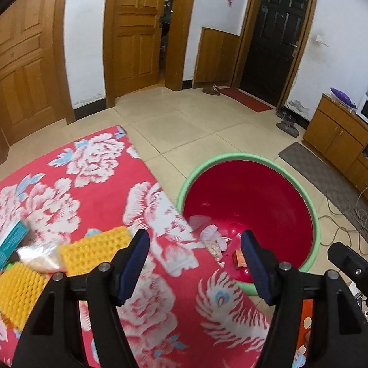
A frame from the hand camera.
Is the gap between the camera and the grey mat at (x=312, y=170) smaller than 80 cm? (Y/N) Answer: N
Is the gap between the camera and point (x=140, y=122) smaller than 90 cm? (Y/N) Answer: N
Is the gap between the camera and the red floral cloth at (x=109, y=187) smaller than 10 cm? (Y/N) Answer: N
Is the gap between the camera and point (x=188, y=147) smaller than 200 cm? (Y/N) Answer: Y
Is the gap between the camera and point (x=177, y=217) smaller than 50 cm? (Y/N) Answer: Y
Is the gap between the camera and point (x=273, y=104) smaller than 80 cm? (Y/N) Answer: N
